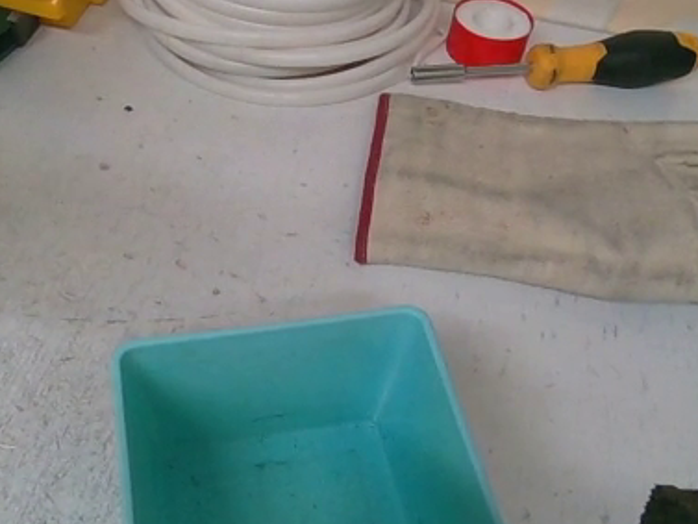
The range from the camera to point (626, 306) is 36.0cm.
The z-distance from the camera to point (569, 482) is 29.5cm.
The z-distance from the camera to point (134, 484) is 20.7cm.
